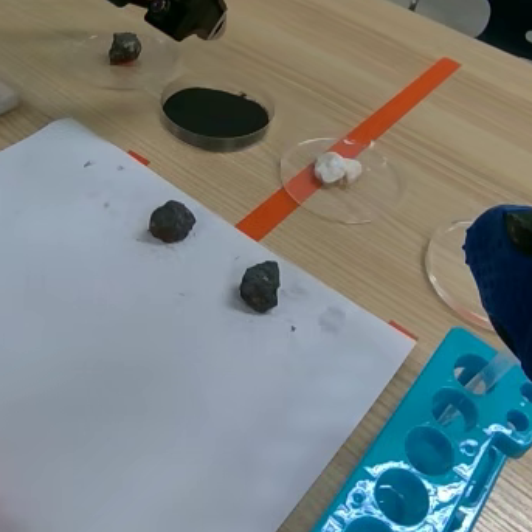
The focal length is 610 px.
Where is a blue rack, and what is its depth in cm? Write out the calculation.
Pixel: (427, 478)
Edge pixels: (366, 451), (473, 525)
Size in the image = sqrt((473 - 366)^2 + (525 - 451)^2) = 130 px
Real size ≈ 4.9 cm
Distance from the camera = focal length * real size / size in the image = 610 * 4.9 / 130 = 23.0 cm
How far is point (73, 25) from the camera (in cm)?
55.3
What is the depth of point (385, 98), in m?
0.527
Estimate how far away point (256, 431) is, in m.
0.298
